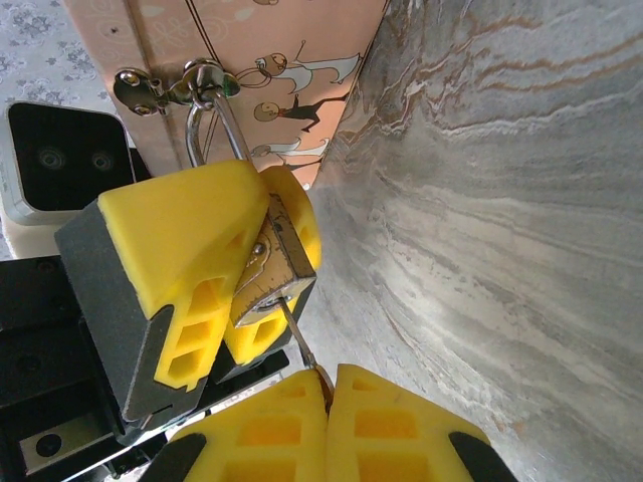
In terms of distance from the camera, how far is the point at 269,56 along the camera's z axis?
0.12 meters

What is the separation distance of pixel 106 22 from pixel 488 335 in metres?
0.12

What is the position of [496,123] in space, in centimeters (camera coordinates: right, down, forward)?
(3.6, -2.4, 8.1)

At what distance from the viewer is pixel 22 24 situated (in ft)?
1.92

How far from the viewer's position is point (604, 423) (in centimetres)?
6.8

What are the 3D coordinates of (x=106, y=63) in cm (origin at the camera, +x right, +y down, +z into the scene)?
(-5.6, -4.6, 10.1)

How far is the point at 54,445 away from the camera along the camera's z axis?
0.10m

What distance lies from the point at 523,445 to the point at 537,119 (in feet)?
0.24

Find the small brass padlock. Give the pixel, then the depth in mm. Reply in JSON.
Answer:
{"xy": [271, 263], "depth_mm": 87}

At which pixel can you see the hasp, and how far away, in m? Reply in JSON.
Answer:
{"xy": [166, 85], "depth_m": 0.113}

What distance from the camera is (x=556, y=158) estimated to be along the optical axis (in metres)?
0.07

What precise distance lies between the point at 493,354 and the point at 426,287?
3.2cm

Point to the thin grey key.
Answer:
(298, 339)

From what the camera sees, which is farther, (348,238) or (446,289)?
(348,238)

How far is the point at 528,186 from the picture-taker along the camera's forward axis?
0.08 metres

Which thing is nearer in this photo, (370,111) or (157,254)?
(157,254)

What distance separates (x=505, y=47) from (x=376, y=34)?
0.203ft

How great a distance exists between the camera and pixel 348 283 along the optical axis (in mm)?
205

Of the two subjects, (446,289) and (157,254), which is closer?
(157,254)

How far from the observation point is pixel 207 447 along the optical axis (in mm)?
61
